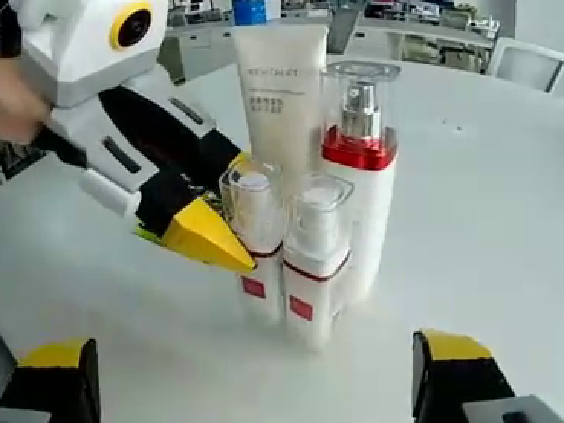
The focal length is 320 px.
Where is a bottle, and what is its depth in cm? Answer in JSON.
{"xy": [317, 229], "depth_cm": 14.0}
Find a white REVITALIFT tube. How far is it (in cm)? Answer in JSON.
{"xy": [280, 57], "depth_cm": 16.6}
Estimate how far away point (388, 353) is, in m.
0.183
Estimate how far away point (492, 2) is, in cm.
345.3
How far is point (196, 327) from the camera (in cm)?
22.1
